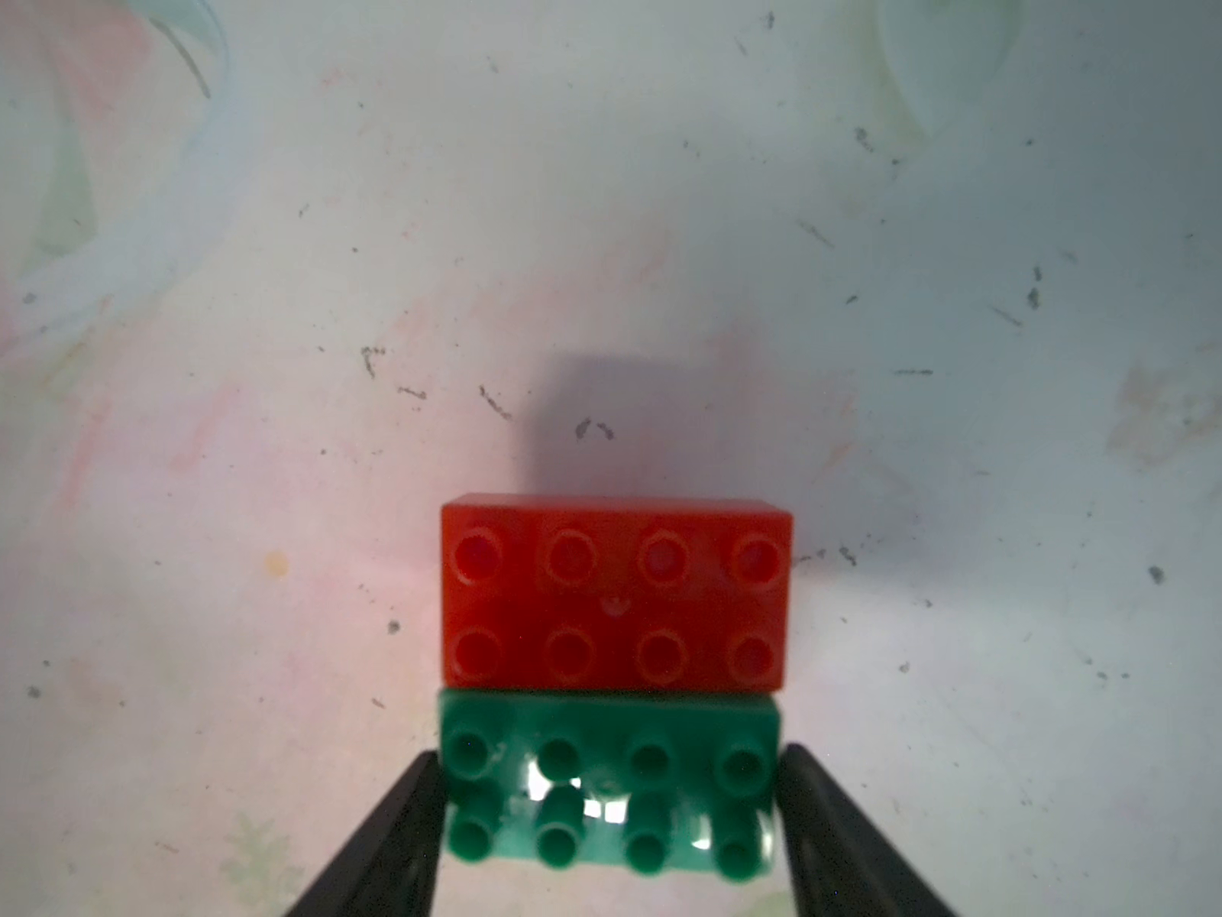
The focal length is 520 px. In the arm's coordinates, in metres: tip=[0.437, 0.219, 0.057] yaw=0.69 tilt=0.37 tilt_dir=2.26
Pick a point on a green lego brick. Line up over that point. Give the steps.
Green lego brick: at (583, 778)
Going straight down, the gripper lands at: (601, 769)
Error right in the image ≈ -0.003 m
Error up in the image ≈ 0.005 m
Image right, in the arm's axes = (cos(yaw), sin(yaw)) = (cos(0.69), sin(0.69)) = (0.771, 0.637)
Image up, in the arm's axes = (-sin(yaw), cos(yaw)) = (-0.637, 0.771)
Move = error right × image right + error up × image up = -0.003 × (0.771, 0.637) + 0.005 × (-0.637, 0.771) = (-0.005, 0.002) m
Target = tip + move = (0.437, 0.219) + (-0.005, 0.002) = (0.432, 0.221) m
Length of the move = √((-0.005)² + 0.002²) = 0.005 m
Lined up already (within 0.02 m)? 0.005 < 0.02, so yes
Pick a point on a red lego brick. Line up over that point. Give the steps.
Red lego brick: at (593, 594)
Going straight down, the gripper lands at: (601, 769)
Error right in the image ≈ -0.002 m
Error up in the image ≈ 0.034 m
Image right, in the arm's axes = (cos(yaw), sin(yaw)) = (cos(0.69), sin(0.69)) = (0.771, 0.637)
Image up, in the arm's axes = (-sin(yaw), cos(yaw)) = (-0.637, 0.771)
Move = error right × image right + error up × image up = -0.002 × (0.771, 0.637) + 0.034 × (-0.637, 0.771) = (-0.023, 0.025) m
Target = tip + move = (0.437, 0.219) + (-0.023, 0.025) = (0.414, 0.244) m
Length of the move = √((-0.023)² + 0.025²) = 0.034 m
Lined up already (within 0.02 m)? 0.034 ≥ 0.02, so no
